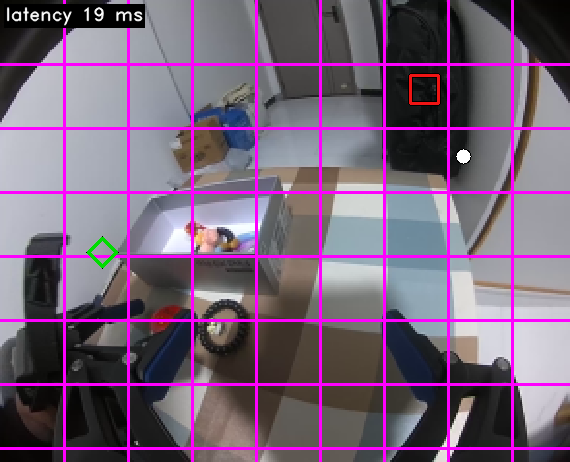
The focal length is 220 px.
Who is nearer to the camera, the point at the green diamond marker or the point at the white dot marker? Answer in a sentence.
Looking at the point at the green diamond marker and the point at the white dot marker, what sits nearer the lens is the point at the white dot marker.
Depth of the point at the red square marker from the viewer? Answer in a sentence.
The z-distance from the camera to the point at the red square marker is 9.9 inches.
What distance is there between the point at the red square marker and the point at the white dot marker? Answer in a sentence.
The direct distance between the point at the red square marker and the point at the white dot marker works out to 6.8 inches.
